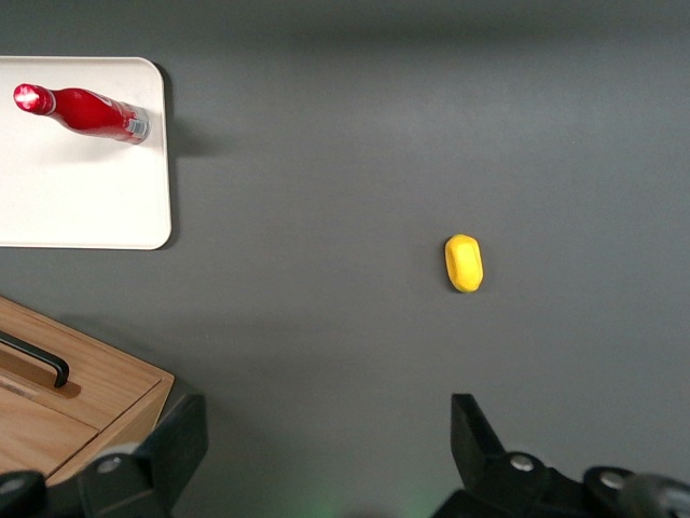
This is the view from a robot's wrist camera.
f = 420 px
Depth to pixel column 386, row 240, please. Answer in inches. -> Maybe 23.9 inches.
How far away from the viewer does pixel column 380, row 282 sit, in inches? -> It's about 24.4 inches away.
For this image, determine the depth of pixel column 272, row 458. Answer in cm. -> Its depth is about 67.4 centimeters.
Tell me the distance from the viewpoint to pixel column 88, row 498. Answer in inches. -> The camera is 3.3 inches from pixel column 88, row 498.
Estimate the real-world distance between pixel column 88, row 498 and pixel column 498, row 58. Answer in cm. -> The distance is about 62.9 centimeters.
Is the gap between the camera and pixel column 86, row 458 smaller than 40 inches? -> yes
